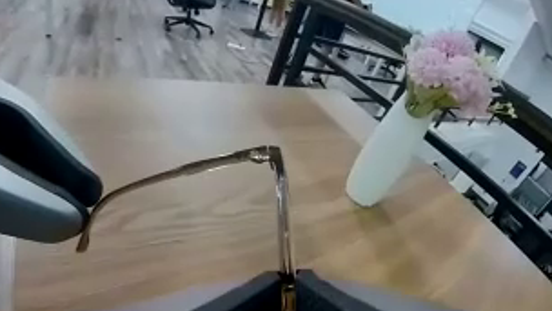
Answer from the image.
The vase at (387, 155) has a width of 7.1 cm.
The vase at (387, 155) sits 39.3 cm from the camera.
